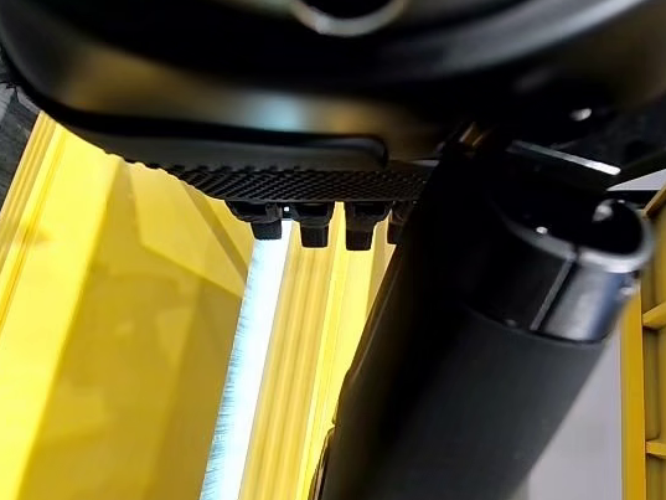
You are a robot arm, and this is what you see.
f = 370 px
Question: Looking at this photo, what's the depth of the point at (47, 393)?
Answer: 46.6 centimetres.

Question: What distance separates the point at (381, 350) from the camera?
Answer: 6.8 centimetres.

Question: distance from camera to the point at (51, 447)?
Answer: 47.0 centimetres.

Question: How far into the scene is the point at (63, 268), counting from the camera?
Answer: 48.6 centimetres.

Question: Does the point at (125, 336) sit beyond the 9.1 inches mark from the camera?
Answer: Yes.

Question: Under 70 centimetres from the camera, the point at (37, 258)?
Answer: Yes.

